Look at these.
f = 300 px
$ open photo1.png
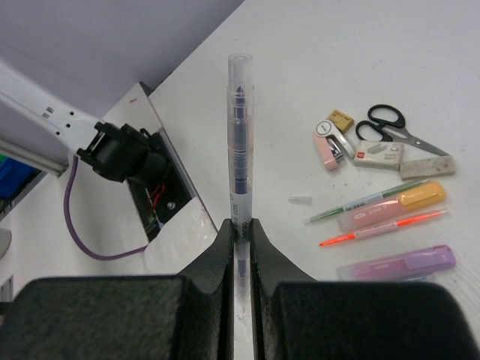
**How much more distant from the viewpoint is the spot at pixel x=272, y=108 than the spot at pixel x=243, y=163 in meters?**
Just about 0.374 m.

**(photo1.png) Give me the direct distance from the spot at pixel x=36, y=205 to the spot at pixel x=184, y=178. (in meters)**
Around 0.489 m.

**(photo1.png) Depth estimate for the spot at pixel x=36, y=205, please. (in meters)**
Roughly 0.752 m.

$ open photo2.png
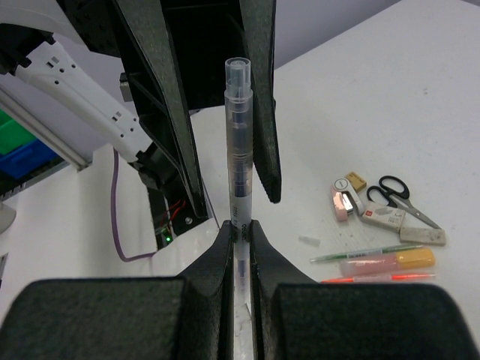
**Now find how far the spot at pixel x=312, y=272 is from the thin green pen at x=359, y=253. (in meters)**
Approximately 0.073 m.

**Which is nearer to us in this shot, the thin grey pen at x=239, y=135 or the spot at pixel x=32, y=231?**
The thin grey pen at x=239, y=135 is the nearer one.

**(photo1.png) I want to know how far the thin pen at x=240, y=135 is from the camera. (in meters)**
The depth is 0.109 m.

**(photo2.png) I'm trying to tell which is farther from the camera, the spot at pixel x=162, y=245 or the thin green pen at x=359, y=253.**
I'd go with the spot at pixel x=162, y=245.

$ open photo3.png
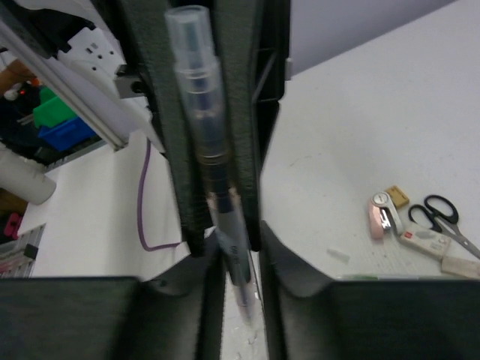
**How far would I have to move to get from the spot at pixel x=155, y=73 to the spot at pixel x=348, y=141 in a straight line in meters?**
Roughly 0.519 m in a straight line.

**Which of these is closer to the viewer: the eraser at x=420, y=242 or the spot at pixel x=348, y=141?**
The eraser at x=420, y=242, it seems.

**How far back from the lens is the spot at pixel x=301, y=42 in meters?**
0.711 m or so.

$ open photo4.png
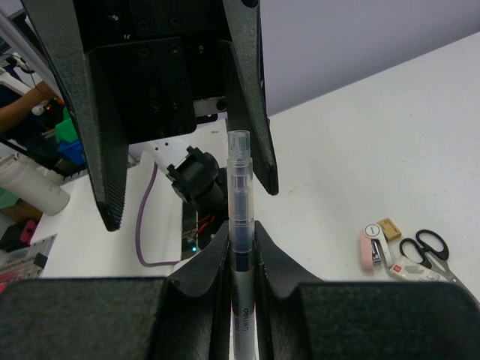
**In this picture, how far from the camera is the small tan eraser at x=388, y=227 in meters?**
Depth: 0.446 m.

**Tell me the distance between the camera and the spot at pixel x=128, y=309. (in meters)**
The camera is 0.032 m from the spot at pixel x=128, y=309.

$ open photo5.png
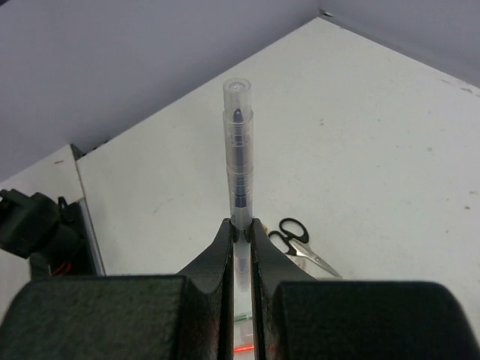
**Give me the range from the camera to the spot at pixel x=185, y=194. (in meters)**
Looks like 0.531 m.

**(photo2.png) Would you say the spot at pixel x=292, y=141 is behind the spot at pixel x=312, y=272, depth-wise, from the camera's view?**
Yep

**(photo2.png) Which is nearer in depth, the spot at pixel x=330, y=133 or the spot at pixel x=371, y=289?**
Should be the spot at pixel x=371, y=289.

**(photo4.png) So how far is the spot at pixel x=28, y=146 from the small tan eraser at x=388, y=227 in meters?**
Around 1.717 m.

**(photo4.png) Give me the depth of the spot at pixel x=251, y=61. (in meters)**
Looks like 0.117 m.

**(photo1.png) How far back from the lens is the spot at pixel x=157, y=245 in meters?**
Roughly 0.502 m from the viewpoint.

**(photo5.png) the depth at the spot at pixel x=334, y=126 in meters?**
It's roughly 0.536 m from the lens.

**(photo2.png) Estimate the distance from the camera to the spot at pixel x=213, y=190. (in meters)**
About 0.594 m from the camera.

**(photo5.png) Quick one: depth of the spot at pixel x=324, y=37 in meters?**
I'd estimate 0.707 m.

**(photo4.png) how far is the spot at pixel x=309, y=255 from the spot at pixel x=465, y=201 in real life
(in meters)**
I'd say 0.249 m.

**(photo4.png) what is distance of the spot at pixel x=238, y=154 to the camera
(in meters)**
It's about 0.104 m away.

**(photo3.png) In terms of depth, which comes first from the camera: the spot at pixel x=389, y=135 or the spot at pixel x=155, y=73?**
Looks like the spot at pixel x=155, y=73.

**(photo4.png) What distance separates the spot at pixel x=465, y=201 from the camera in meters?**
Roughly 0.439 m from the viewpoint.

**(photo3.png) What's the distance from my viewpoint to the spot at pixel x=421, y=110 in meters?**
It's roughly 0.522 m from the lens.

